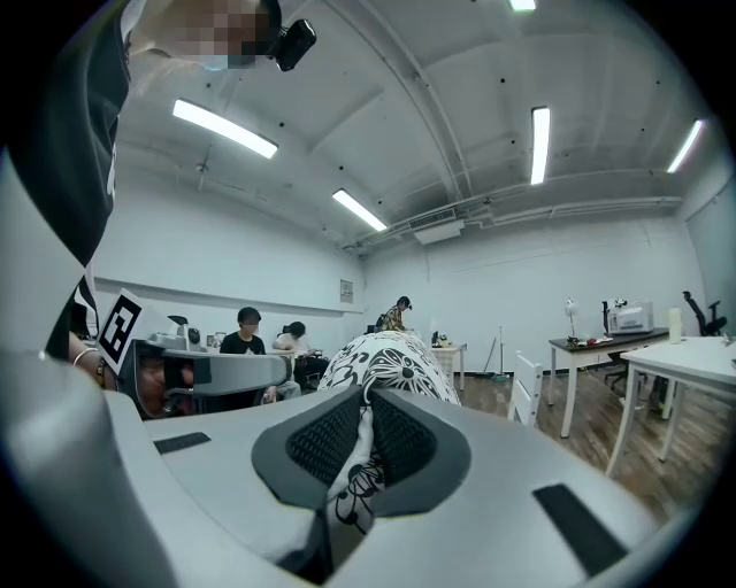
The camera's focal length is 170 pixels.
Query: Tell me: the surface at (x=211, y=239) or the surface at (x=403, y=284), which is nearer the camera? Reply in plain English.
Result: The surface at (x=211, y=239) is closest.
Query: The surface at (x=254, y=185) and the surface at (x=343, y=288): which is further from the camera? Reply in plain English.
Result: The surface at (x=343, y=288) is further away.
Query: Looking at this photo, what's the depth of the surface at (x=400, y=178)? [m] Reply in plain English.
Result: 2.63 m, roughly.
Query: i need the depth for the surface at (x=265, y=299)
[m] Reply in plain English.
Result: Its depth is about 2.66 m.
Query: Please tell me the depth of the surface at (x=470, y=258) as seen from the camera. [m] Reply in plain English.
Result: 3.27 m.
Query: Checking: how far is the surface at (x=470, y=258) from the surface at (x=254, y=185)? [m] Reply in plain English.
Result: Close to 4.32 m.
